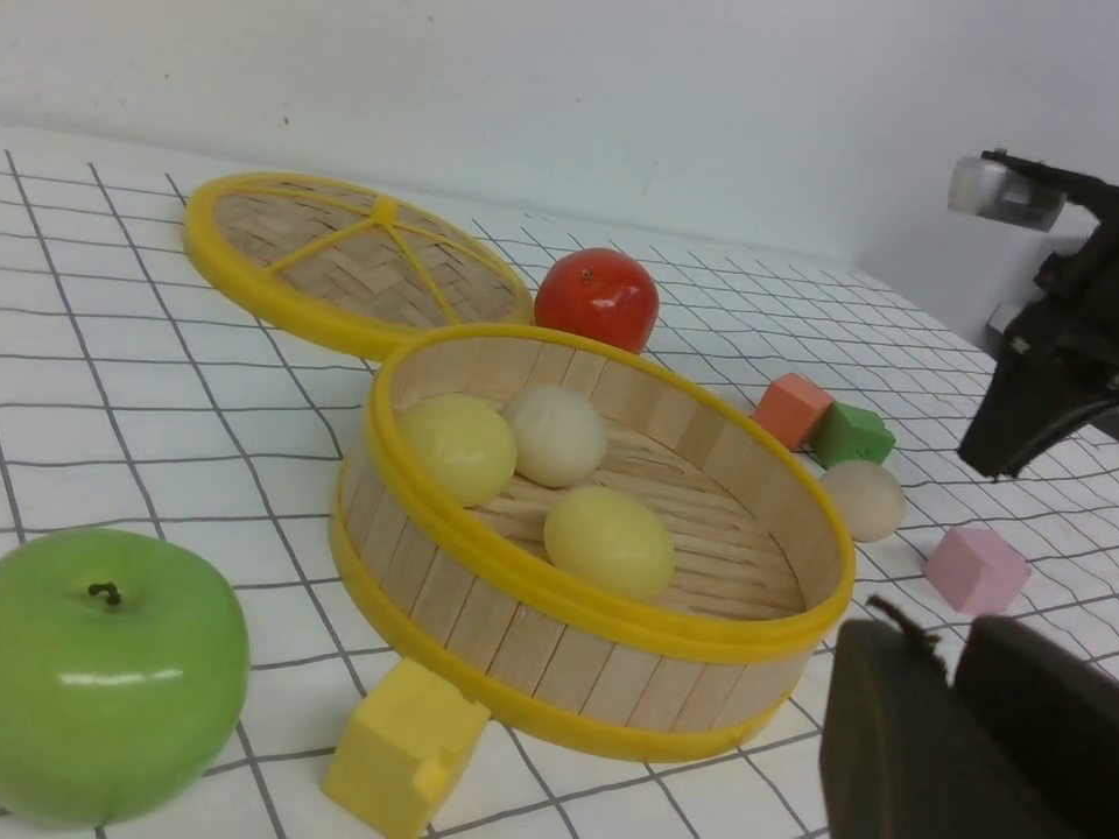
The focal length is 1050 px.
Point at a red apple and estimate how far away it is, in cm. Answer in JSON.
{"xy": [598, 295], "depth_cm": 63.0}
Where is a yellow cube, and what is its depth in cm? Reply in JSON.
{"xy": [412, 732], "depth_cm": 32.0}
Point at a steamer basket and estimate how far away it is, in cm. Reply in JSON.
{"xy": [635, 679], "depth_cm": 36.9}
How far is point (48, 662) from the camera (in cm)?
26.0
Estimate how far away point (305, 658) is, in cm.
37.5
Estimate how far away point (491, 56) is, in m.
0.792
